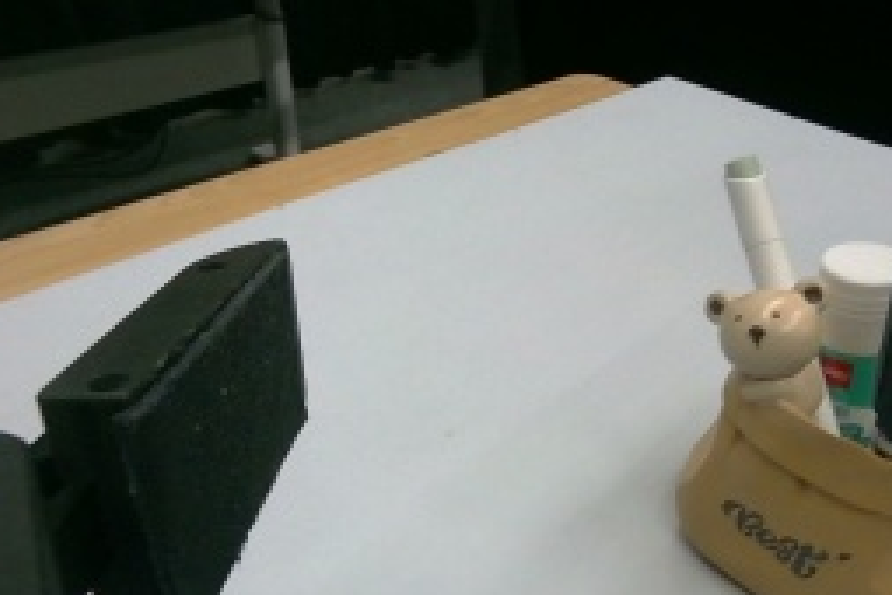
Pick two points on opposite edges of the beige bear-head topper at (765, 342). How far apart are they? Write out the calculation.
Actual span ≈ 3.1 cm
Endpoints: (764, 293), (767, 402)
Span in pixels = sqrt((767 - 764)^2 + (402 - 293)^2) = 109 px
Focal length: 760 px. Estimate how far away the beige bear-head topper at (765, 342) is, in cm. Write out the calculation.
Depth = focal length * actual span / span in pixels = 760 * 3.1 / 109 = 21.6 cm
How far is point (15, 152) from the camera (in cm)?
185.9
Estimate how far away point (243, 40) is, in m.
1.735
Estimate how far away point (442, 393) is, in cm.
32.7
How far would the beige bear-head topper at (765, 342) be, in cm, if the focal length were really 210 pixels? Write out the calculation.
Depth = focal length * actual span / span in pixels = 210 * 3.1 / 109 = 6.0 cm
